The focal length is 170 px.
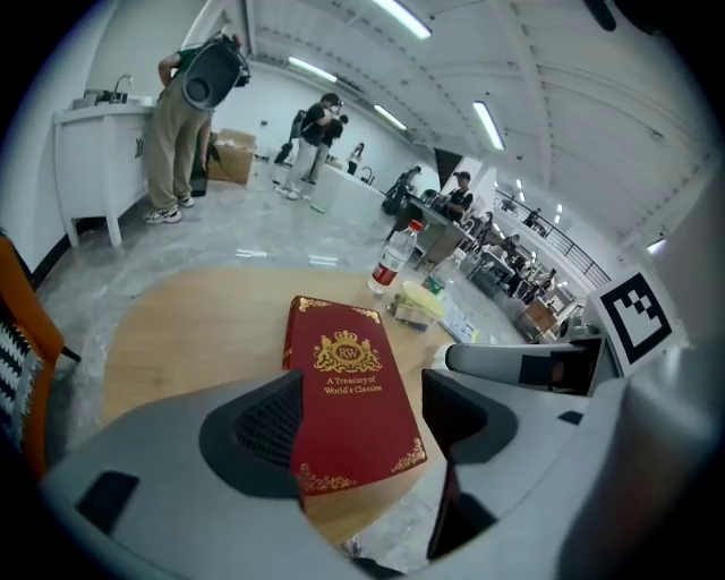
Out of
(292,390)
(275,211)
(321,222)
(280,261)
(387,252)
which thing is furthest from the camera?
(321,222)

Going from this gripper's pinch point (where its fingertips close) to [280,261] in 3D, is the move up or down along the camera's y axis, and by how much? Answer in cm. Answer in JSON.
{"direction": "up", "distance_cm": 23.2}

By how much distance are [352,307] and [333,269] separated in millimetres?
1041

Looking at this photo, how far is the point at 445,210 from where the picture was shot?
2.022 metres

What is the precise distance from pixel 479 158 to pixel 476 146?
34.8cm

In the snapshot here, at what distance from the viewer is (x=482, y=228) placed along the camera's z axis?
12.790 ft

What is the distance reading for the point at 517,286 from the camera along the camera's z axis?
3.502 metres

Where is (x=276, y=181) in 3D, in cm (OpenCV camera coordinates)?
(-148.1, -179.7, 246.6)

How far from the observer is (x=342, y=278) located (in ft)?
1.576

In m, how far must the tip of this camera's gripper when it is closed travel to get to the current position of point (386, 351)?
0.187

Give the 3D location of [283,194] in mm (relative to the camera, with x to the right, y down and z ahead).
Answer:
(-1126, -1306, 2107)

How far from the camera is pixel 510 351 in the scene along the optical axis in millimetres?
94

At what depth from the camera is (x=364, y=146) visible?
4.303m

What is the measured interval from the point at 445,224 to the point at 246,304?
2126 mm

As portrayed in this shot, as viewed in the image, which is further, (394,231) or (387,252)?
(394,231)

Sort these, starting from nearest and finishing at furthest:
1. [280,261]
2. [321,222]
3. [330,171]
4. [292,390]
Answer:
[292,390], [280,261], [321,222], [330,171]

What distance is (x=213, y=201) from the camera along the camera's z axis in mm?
1244

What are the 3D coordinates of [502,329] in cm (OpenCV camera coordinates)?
(232.0, 70.8, 237.3)

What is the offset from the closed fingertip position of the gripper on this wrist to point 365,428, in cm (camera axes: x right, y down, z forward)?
(-0.6, 12.0, 6.4)

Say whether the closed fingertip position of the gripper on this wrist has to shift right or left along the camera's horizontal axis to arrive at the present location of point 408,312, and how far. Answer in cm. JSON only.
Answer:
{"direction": "right", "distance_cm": 10.8}

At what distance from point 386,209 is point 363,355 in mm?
5054

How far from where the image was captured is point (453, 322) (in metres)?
0.567

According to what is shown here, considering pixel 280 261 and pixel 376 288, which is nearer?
pixel 376 288

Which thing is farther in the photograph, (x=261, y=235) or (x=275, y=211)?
(x=275, y=211)

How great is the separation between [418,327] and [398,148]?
6.280m

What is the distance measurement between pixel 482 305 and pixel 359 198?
2739mm

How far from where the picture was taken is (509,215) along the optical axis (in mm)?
4318
